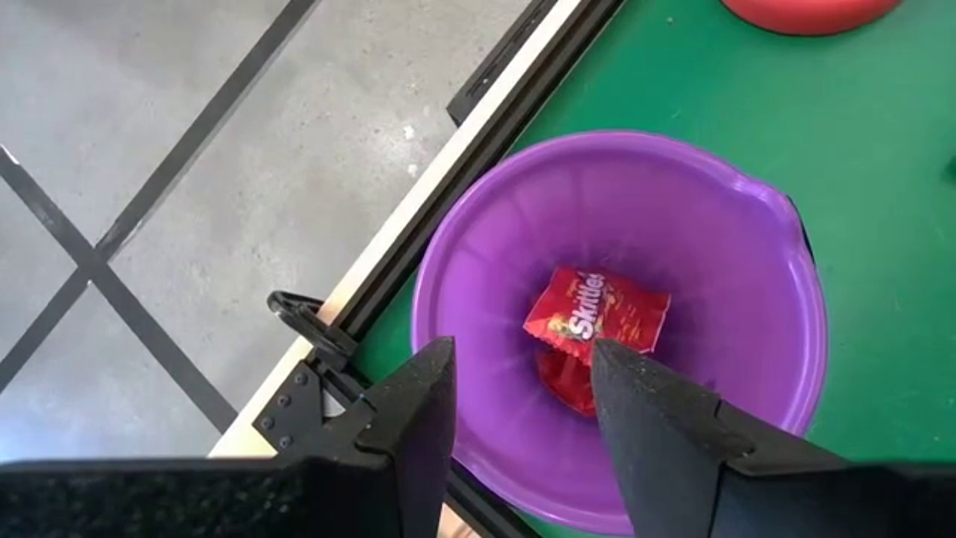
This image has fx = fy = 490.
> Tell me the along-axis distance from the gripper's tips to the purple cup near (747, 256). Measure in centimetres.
That'd be 10.8 centimetres.
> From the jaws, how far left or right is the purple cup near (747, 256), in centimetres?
10.8 centimetres right or so.
